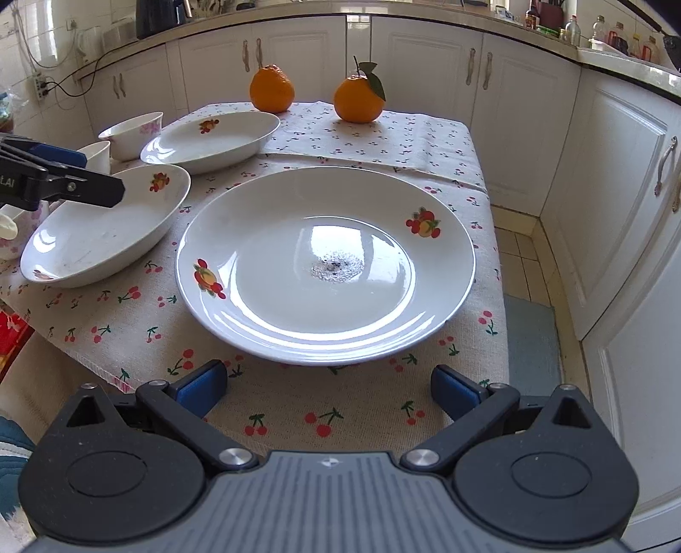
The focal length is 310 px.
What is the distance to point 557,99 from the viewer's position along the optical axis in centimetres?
73.3

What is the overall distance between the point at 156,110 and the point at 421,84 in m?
1.236

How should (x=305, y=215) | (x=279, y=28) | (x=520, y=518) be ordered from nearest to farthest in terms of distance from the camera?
1. (x=520, y=518)
2. (x=305, y=215)
3. (x=279, y=28)

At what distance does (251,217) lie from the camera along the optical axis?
0.754 ft

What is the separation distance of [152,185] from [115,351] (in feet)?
0.653

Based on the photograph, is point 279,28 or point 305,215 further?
point 279,28

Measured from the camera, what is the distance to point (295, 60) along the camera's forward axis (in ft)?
3.111

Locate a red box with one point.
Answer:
(11, 336)

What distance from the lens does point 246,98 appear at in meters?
1.106

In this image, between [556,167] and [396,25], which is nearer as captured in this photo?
[396,25]

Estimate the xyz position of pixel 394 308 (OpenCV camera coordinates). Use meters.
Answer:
(0.037, 0.009, 0.178)

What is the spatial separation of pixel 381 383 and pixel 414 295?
0.196ft

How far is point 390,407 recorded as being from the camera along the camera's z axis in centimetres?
14.2

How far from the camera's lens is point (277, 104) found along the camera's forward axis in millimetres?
484

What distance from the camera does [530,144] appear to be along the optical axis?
2.954ft

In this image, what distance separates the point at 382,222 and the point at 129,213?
24.5 centimetres

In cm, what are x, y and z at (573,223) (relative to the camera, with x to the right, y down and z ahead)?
(79.1, -22.3, 78.3)

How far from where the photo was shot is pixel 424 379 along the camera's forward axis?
153 millimetres
